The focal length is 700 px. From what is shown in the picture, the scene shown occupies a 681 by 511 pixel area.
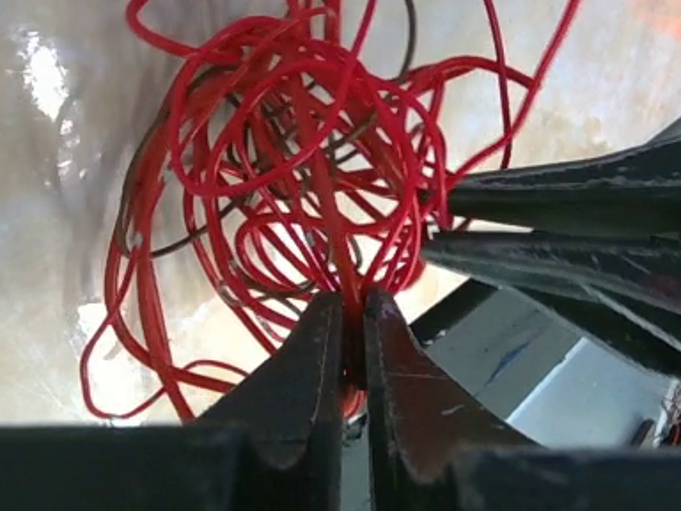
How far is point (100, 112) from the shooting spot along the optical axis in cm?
16.1

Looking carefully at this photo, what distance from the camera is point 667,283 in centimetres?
13.6

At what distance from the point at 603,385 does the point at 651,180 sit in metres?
0.525

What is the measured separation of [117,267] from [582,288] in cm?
11.3

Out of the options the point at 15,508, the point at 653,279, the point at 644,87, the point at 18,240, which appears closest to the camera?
the point at 15,508

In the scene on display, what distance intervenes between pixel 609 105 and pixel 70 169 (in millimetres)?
333

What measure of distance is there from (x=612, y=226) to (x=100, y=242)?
12.5 cm

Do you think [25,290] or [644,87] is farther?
[644,87]

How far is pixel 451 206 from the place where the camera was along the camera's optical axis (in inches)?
6.56

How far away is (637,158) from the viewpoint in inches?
5.64

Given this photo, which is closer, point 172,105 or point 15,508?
point 15,508

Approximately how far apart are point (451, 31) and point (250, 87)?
0.121 metres

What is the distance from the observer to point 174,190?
0.186 metres

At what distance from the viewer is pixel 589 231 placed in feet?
0.545

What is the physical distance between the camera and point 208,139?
18.3 cm

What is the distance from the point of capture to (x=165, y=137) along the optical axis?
0.168m

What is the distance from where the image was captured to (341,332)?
0.391ft

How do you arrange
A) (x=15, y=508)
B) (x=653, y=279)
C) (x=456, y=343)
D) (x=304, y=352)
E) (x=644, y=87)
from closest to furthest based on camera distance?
(x=15, y=508) < (x=304, y=352) < (x=653, y=279) < (x=456, y=343) < (x=644, y=87)

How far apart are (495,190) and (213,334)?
105 mm

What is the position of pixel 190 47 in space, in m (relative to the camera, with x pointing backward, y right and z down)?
(-0.158, -0.034, -0.048)

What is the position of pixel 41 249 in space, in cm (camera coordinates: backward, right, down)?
(-16.3, -7.0, -0.2)

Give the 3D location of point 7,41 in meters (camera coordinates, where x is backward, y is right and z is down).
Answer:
(-0.139, -0.068, -0.043)

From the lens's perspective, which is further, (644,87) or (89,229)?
(644,87)
